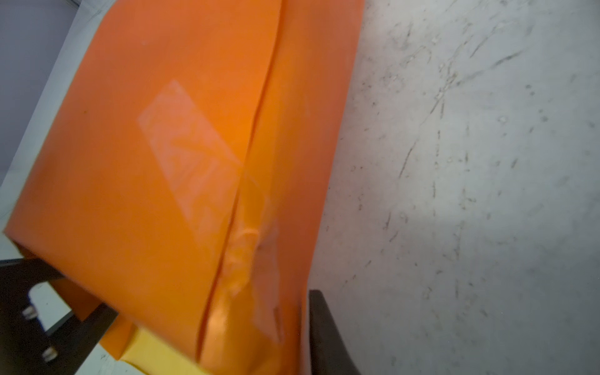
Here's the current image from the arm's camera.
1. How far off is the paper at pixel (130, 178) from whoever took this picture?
8.1 centimetres
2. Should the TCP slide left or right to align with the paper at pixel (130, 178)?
Left
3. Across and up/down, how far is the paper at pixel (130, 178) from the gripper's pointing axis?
Left: 6.5 centimetres; up: 5.3 centimetres
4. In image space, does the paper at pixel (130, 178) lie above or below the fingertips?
Above
